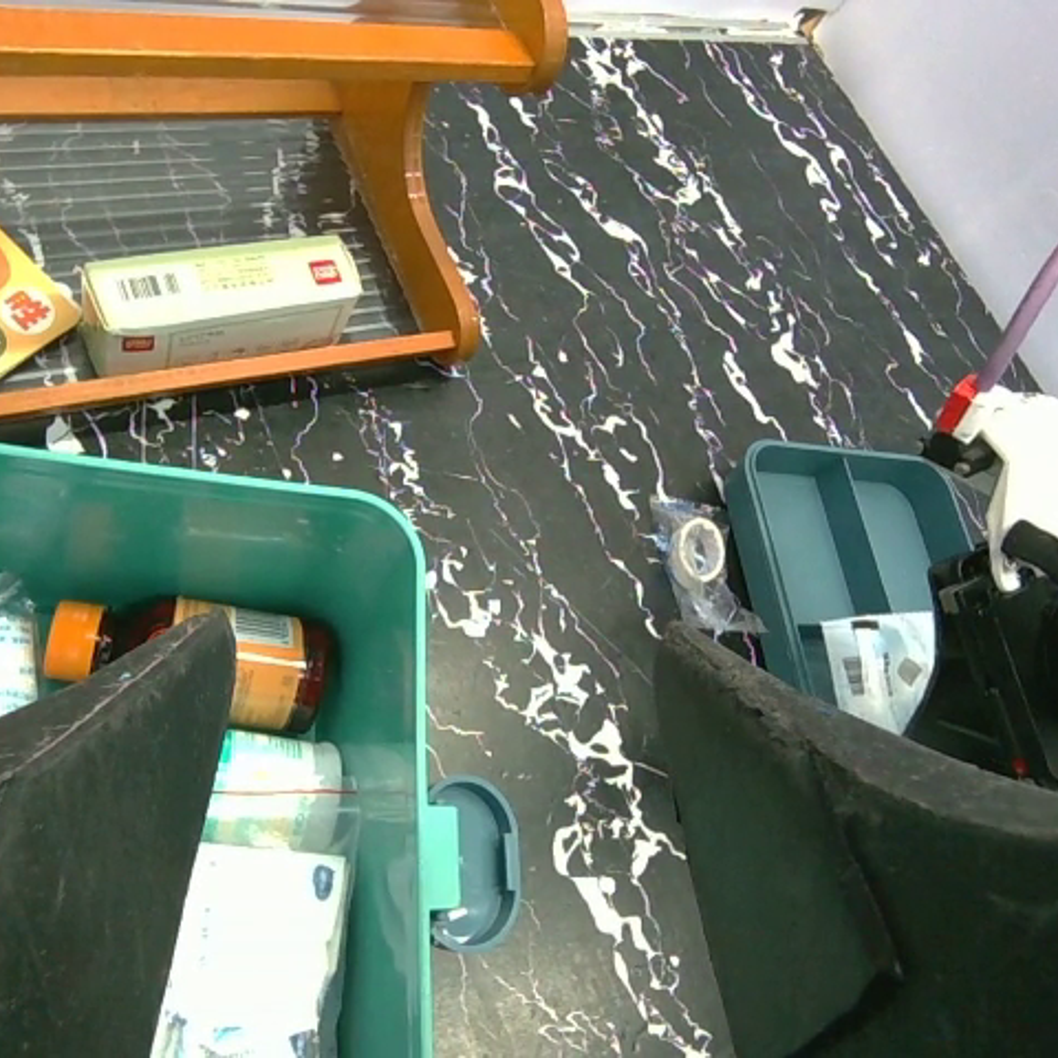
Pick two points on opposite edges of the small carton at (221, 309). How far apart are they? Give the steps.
Actual span ~ 4.7 cm
Edges: (214, 247), (228, 358)
Span in the image = sqrt((228 - 214)**2 + (358 - 247)**2) = 112 px
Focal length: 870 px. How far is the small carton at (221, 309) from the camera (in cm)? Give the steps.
Depth = focal length * actual span / span in the image = 870 * 4.7 / 112 = 36.5 cm
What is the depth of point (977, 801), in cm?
7.4
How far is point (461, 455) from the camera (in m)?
0.440
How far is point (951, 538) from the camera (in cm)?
52.2
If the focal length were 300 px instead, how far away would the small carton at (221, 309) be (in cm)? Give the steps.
Depth = focal length * actual span / span in the image = 300 * 4.7 / 112 = 12.6 cm
